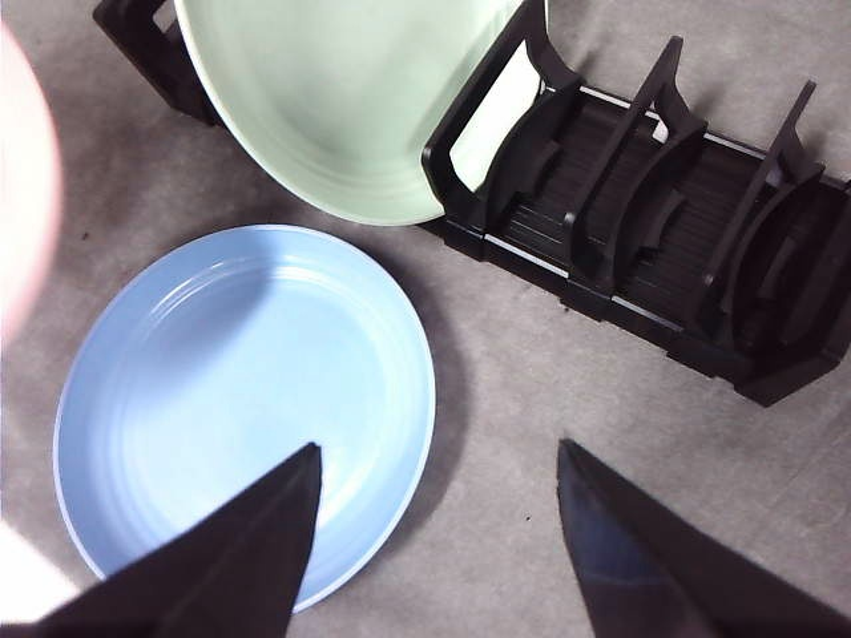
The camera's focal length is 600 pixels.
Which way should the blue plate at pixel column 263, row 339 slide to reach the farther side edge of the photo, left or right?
right
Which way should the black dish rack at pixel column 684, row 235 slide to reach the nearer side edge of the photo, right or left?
right
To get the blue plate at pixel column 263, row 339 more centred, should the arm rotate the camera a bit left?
yes
